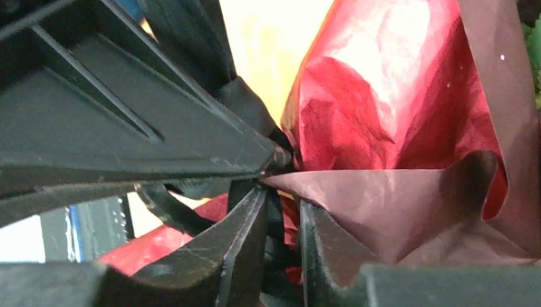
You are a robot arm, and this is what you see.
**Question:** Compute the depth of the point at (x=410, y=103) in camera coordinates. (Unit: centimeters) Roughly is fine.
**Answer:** 12

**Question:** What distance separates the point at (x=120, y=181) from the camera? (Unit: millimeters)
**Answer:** 118

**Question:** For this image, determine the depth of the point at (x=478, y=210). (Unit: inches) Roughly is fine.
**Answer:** 5

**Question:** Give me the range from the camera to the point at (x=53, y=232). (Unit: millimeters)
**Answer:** 376

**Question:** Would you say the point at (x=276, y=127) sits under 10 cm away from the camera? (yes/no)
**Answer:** no

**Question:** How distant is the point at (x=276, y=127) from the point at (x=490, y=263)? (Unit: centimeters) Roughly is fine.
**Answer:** 9

